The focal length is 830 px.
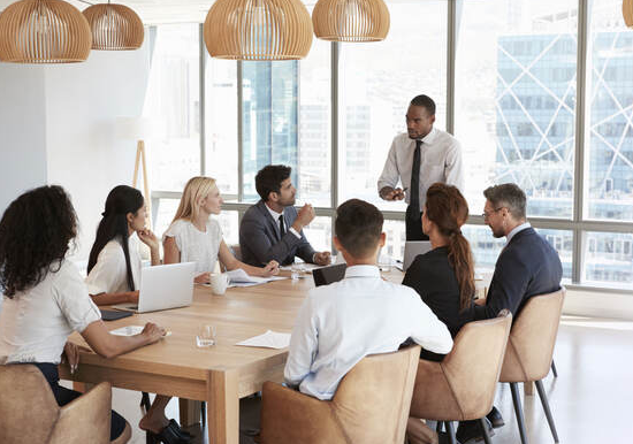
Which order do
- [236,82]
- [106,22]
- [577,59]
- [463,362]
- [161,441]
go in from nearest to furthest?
[463,362]
[161,441]
[106,22]
[577,59]
[236,82]

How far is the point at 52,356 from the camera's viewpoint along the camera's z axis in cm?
305

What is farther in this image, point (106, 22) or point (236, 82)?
point (236, 82)

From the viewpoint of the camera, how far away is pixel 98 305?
4061 millimetres

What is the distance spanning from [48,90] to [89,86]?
639 mm

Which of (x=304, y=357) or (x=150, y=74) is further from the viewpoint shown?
(x=150, y=74)

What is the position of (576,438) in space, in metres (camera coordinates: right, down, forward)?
(1.41, 1.18, 4.45)

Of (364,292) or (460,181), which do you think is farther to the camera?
(460,181)

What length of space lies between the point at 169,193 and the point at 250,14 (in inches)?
261

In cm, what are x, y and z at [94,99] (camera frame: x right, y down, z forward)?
(-258, -143, 973)

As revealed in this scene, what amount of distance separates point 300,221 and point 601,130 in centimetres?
394

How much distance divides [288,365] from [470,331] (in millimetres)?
856

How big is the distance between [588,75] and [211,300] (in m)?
5.13

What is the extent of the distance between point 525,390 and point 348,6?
266 centimetres

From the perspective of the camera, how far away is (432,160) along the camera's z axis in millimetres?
6293

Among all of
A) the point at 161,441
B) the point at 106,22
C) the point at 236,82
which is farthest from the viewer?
the point at 236,82

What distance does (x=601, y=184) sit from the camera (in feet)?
25.9

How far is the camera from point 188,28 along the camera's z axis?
10.1 meters

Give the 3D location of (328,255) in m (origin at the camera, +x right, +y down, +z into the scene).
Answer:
(0.08, 0.23, 5.54)

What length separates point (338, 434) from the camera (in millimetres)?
2854

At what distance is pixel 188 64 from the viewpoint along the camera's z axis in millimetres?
10114

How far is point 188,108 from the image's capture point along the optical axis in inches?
400

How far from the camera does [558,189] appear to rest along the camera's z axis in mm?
8059
